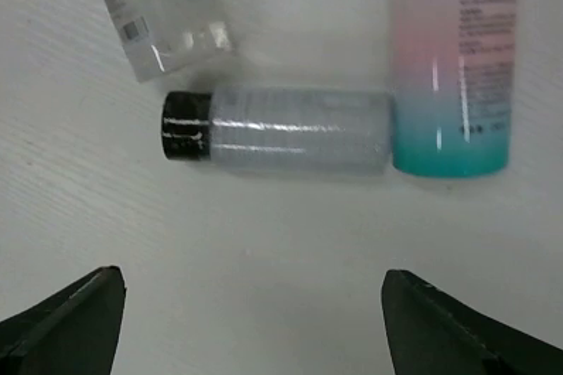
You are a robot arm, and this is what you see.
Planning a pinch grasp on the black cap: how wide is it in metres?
0.019 m
